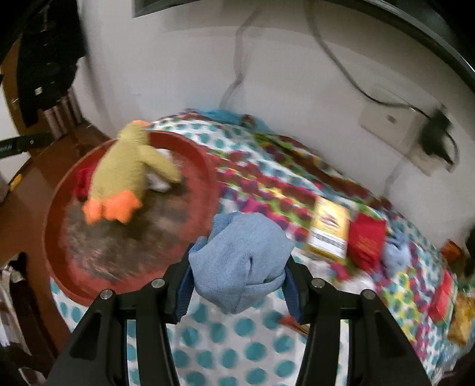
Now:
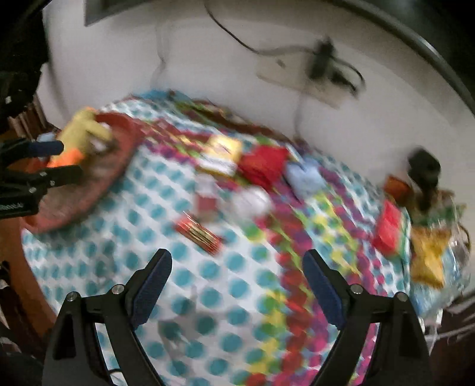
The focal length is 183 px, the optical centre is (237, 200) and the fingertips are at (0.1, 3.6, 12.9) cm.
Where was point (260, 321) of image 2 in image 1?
out of view
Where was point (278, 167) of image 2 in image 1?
[380, 246]
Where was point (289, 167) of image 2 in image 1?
[386, 244]
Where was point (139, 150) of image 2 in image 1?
[222, 203]
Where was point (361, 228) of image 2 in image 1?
[425, 299]
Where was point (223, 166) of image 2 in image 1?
[334, 245]
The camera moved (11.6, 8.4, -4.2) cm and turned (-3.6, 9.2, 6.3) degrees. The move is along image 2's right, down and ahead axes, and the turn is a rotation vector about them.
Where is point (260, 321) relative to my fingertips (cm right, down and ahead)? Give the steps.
Same point in image 1: out of view, so can't triangulate
Depth by eye ≈ 17.9 cm
Right of the camera ≈ 2.7 cm
Down from the camera ≈ 14.0 cm
From the fingertips = (right, down, depth) - fingertips = (2.7, 14.0, 17.9) - (0.1, 3.6, 12.9) = (2.6, 10.4, 5.0) cm
Is that point where the fingertips would close? no
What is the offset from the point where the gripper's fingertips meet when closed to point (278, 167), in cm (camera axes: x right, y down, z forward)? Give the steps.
Same point in image 1: (380, 246)
Lens distortion: too large to triangulate
Depth by eye ≈ 27.2 cm
Right of the camera ≈ 6.3 cm
Down from the camera ≈ -5.0 cm
From the fingertips = (right, down, depth) - fingertips = (6.3, -5.0, 27.2) - (0.1, 3.6, 12.9) = (6.2, -8.6, 14.3) cm
Is that point where the fingertips would close? no
